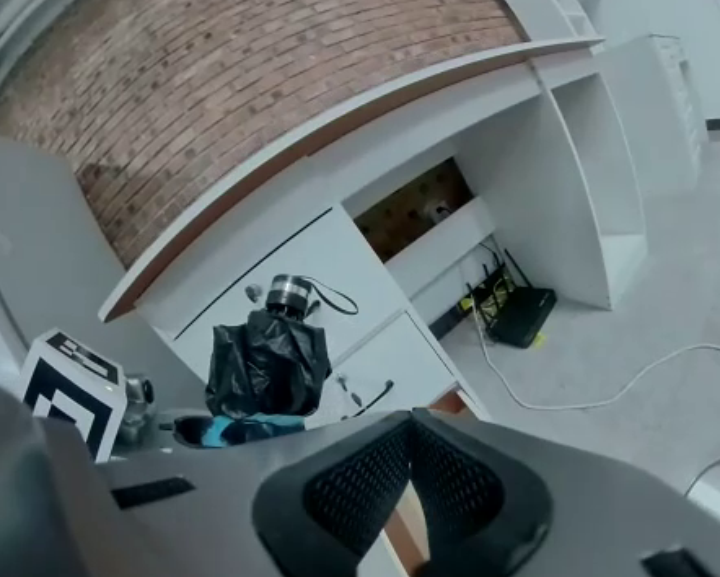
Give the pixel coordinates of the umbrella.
[267, 362]
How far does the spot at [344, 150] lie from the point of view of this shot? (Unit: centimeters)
32.3 cm
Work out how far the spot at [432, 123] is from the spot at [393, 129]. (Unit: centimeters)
6.8 cm
